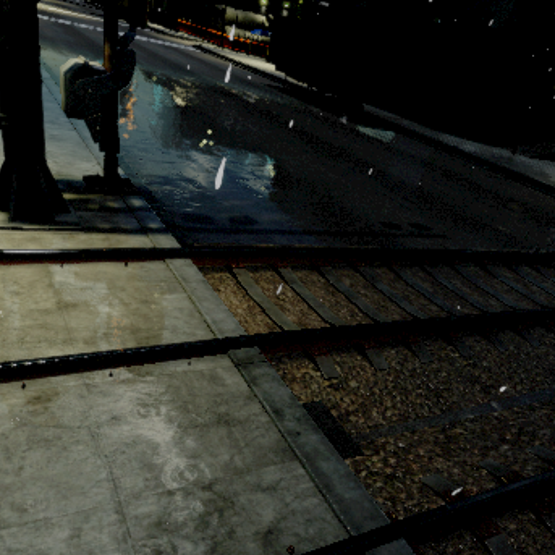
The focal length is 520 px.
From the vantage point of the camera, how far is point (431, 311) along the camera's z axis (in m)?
6.98

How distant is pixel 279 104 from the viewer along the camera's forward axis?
25.9 m

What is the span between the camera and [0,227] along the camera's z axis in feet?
21.0

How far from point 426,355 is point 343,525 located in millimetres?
2944

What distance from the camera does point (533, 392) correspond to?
5.64 meters

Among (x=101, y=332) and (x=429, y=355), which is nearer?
(x=101, y=332)

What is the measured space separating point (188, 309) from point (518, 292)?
5678mm

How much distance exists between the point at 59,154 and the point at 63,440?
7.46 m

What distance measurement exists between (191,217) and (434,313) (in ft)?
14.2

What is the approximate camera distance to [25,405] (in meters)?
3.77

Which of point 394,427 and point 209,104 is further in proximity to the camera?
point 209,104

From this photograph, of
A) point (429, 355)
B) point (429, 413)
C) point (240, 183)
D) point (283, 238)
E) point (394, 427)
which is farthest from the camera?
point (240, 183)

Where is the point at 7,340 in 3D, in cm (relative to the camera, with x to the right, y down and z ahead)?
(-222, 56, 447)

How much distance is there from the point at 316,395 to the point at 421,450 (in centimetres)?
109

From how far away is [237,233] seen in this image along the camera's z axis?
8.67 metres

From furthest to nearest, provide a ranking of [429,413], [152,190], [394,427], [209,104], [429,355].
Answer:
1. [209,104]
2. [152,190]
3. [429,355]
4. [429,413]
5. [394,427]

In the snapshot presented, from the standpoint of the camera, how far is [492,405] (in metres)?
5.25

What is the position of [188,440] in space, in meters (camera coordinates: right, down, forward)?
(-0.64, 1.20, 3.68)

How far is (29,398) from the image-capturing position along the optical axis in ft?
12.6

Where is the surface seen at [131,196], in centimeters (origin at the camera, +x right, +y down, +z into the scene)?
(-218, -115, 843)

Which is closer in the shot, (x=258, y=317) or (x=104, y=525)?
(x=104, y=525)

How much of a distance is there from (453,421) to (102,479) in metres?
3.25

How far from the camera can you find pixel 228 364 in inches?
184
